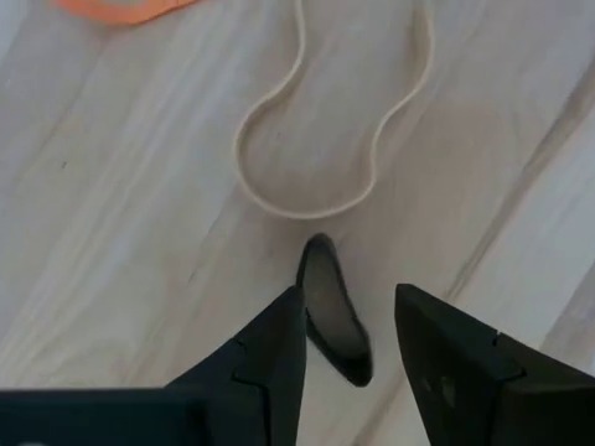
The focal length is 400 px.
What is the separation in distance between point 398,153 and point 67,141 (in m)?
0.122

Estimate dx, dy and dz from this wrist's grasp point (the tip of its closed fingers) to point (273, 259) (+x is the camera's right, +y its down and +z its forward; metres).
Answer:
(-0.023, -0.006, 0.045)

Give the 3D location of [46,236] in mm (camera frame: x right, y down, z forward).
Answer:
(-92, 5, 150)

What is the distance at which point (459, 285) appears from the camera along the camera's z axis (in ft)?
0.515

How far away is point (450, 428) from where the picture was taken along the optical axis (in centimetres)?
7.3

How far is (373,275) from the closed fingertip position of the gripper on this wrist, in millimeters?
49

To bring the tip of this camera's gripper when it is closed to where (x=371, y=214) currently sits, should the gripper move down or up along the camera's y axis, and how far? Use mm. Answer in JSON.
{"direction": "up", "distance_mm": 23}

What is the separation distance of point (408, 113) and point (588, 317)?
0.370 ft

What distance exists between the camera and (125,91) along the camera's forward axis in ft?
0.481

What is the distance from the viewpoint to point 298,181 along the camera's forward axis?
15.1 cm

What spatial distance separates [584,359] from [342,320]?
10.5 centimetres

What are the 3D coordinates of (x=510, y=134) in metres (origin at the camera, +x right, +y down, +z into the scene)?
(0.083, -0.034, 0.153)

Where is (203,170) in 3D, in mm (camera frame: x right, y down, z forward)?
(-34, -19, 150)

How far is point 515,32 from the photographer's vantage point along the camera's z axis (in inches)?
5.88

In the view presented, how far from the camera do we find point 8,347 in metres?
0.153

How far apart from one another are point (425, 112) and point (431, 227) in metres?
0.044

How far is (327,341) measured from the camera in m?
0.148

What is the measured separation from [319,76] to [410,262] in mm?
79

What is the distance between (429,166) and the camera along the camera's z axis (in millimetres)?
153

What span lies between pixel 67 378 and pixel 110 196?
0.072 m

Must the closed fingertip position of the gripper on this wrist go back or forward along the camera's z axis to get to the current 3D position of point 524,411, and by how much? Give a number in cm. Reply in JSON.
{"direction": "back", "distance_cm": 5.8}

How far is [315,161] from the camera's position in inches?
5.94
